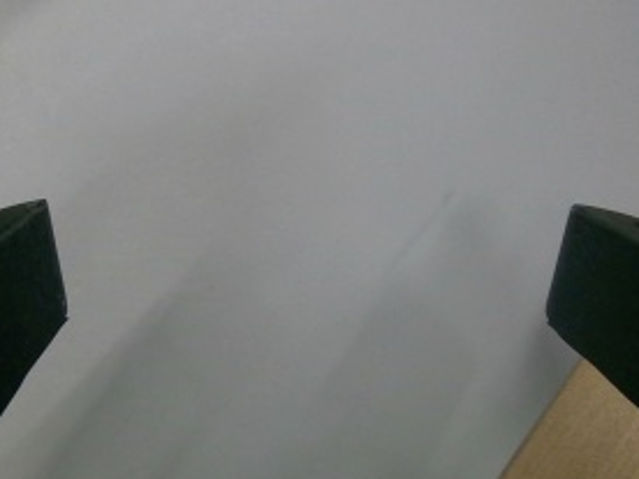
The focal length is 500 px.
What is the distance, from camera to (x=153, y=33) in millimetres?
155

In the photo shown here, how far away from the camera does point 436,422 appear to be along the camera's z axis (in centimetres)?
11.4

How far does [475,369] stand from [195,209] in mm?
79

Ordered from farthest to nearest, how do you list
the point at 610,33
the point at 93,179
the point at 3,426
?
the point at 610,33 > the point at 93,179 > the point at 3,426

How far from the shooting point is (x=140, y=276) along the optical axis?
0.406 ft

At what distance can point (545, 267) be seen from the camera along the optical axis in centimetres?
13.0

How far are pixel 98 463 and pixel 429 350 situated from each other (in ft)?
0.258

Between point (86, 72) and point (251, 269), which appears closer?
point (251, 269)

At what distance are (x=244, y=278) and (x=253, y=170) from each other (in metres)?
0.031

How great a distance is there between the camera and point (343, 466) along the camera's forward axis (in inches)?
4.31

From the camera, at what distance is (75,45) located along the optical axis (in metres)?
0.152

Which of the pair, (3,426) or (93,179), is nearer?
(3,426)

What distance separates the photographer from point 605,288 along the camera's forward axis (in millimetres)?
85

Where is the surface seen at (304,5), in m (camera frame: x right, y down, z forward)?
(-0.005, -0.076, 0.161)

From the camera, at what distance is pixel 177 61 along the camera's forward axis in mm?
151

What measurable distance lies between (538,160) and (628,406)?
63 millimetres

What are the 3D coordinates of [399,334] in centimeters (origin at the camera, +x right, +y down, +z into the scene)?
(1.8, 2.2, 12.1)

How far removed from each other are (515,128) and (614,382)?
81 millimetres

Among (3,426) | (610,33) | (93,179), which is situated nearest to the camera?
(3,426)

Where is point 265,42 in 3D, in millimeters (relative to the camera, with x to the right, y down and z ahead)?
(-17, -61, 155)

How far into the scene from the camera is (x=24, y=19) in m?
0.156

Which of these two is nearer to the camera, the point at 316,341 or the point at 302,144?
the point at 316,341

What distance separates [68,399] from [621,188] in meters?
0.149
